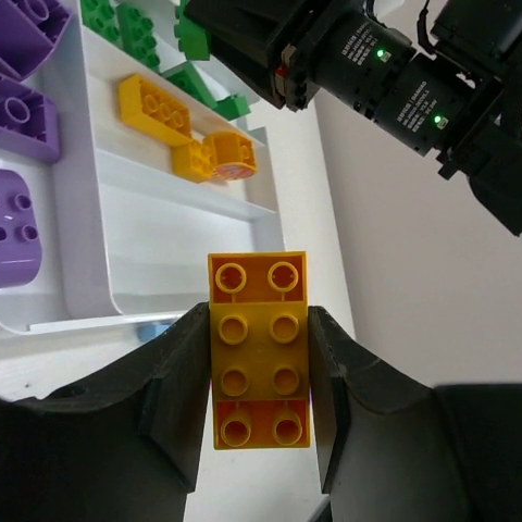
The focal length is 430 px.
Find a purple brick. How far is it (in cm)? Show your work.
Pixel: (12, 236)
Opposite edges: (8, 169), (15, 287)
Span in pixels = sqrt((15 - 8)**2 + (287 - 169)**2) = 118 px
Real span ~ 6.0 cm
Distance from the camera = focal length * real span / span in pixels = 430 * 6.0 / 118 = 21.9 cm
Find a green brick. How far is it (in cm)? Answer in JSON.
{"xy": [135, 24], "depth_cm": 34.2}
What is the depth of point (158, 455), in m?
0.077
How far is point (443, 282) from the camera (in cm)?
77.3
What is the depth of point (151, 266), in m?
0.322
